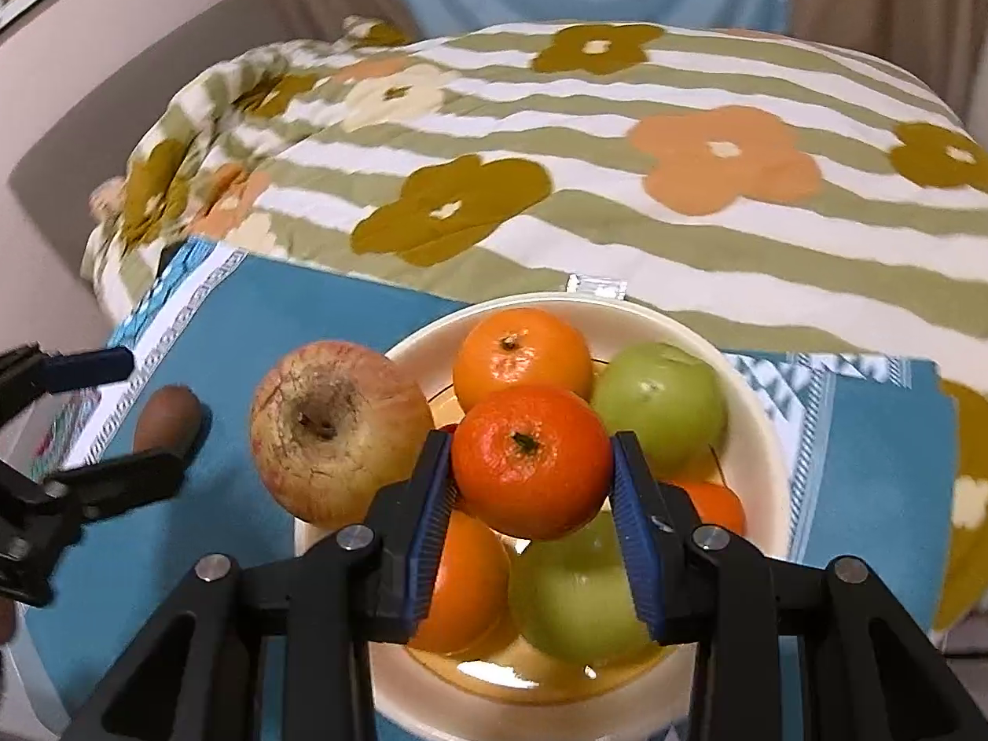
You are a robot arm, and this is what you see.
Comparing how far the tangerine and the kiwi are from the camera, the farther is the kiwi.
The width of the tangerine is 3.7 cm.
